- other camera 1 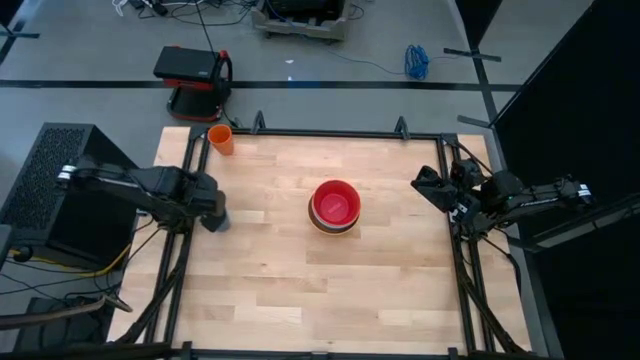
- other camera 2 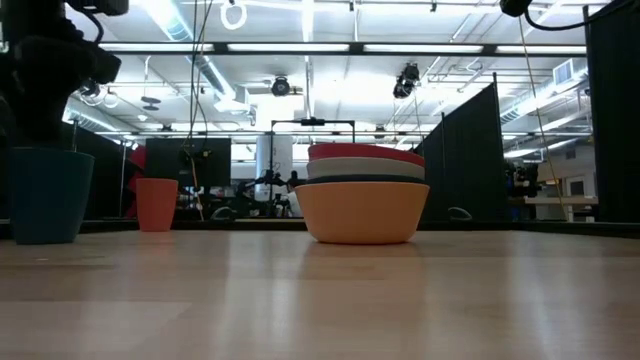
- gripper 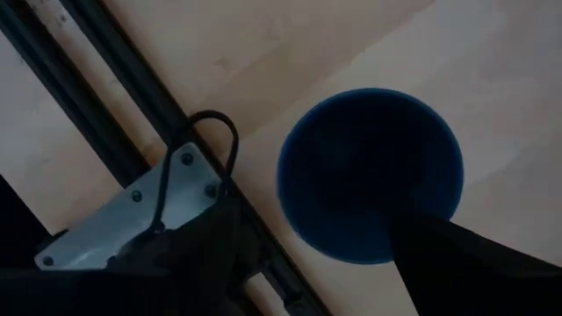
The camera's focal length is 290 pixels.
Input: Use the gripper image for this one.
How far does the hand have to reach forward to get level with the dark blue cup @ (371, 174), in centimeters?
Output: The dark blue cup @ (371, 174): 9.1 centimeters.
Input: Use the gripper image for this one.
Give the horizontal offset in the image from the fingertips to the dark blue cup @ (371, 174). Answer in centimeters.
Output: 5.2 centimeters to the right to line up with the dark blue cup @ (371, 174).
